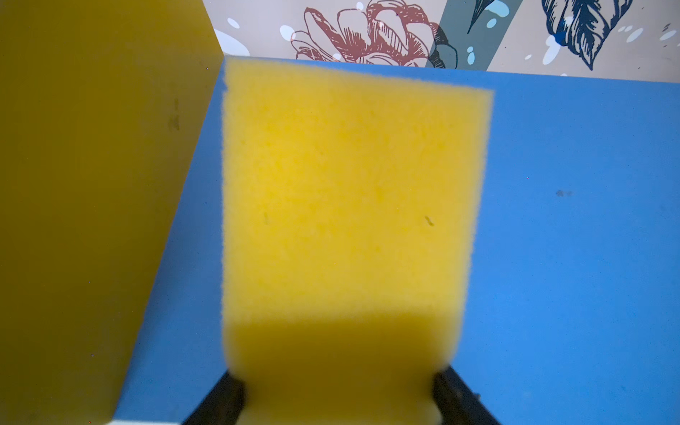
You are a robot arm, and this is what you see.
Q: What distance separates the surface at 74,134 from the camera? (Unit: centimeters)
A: 7.7
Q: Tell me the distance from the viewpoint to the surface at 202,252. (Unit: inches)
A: 4.8
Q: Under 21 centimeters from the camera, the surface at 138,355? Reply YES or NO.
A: YES
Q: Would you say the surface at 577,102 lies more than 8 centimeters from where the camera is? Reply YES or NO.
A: YES
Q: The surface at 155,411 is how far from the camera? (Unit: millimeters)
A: 100
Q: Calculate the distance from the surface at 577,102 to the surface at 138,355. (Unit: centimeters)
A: 29.2
